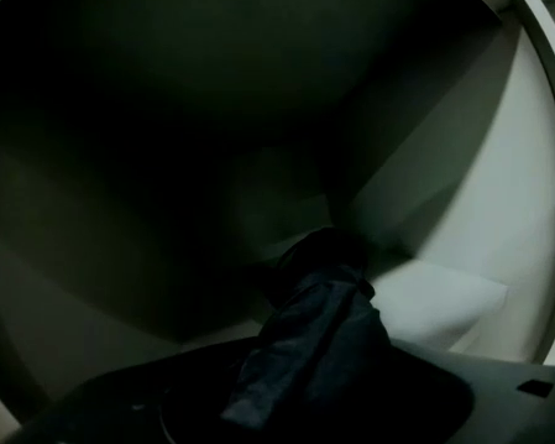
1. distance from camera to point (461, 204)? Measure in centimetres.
11.2 centimetres
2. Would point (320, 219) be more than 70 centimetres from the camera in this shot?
No
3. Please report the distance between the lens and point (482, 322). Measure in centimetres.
6.5 centimetres
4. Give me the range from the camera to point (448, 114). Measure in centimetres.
10.5 centimetres
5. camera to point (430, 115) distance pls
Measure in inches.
4.8 inches
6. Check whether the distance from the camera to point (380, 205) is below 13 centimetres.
No
